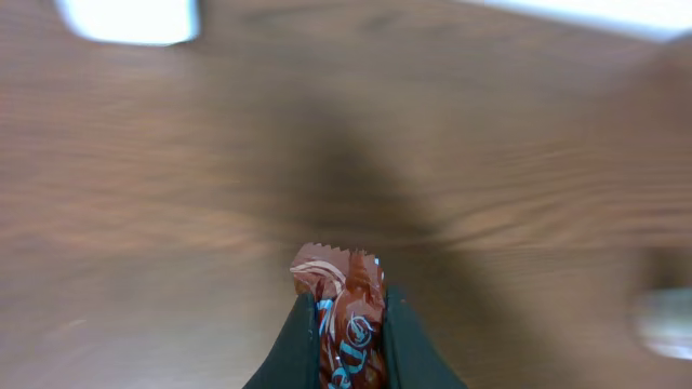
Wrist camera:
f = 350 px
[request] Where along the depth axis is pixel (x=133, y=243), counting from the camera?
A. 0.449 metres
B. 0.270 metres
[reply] B
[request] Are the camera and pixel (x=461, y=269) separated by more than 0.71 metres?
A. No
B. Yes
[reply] A
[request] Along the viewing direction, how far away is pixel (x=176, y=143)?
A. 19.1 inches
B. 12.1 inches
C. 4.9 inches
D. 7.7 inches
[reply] B
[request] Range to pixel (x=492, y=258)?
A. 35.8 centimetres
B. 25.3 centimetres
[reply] A
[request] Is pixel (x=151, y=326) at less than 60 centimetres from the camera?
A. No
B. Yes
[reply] B
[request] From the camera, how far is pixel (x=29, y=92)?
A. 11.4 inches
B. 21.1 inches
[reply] A
